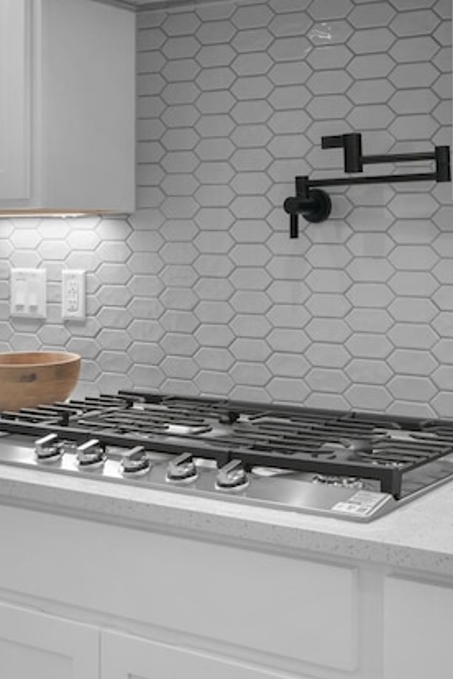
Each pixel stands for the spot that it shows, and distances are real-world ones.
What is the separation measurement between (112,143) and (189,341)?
20.2 inches

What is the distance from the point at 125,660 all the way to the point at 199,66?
1.39 meters

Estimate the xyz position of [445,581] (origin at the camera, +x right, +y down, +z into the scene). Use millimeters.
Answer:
(302, 331, 1477)

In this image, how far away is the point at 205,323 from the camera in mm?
2547

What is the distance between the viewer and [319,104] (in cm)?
233

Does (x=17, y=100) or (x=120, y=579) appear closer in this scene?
(x=120, y=579)

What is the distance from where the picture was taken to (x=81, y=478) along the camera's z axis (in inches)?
73.0

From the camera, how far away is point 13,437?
2137mm

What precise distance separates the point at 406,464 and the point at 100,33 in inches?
53.9

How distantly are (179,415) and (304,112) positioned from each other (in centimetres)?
73

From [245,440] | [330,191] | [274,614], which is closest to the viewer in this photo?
[274,614]

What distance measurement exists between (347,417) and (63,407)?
61cm

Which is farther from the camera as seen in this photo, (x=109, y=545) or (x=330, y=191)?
(x=330, y=191)

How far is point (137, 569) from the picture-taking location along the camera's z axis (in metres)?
1.78

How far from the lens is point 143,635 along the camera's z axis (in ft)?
5.85

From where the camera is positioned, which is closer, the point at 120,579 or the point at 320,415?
the point at 120,579

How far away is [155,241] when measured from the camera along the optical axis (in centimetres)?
263

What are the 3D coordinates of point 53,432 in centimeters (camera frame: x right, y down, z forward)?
(-32, 17, 208)

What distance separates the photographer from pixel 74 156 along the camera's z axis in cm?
249

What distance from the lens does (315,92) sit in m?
2.33

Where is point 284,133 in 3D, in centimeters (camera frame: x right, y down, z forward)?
(13, -47, 239)

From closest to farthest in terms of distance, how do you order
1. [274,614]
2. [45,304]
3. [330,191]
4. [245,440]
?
[274,614]
[245,440]
[330,191]
[45,304]

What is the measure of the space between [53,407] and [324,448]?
726mm
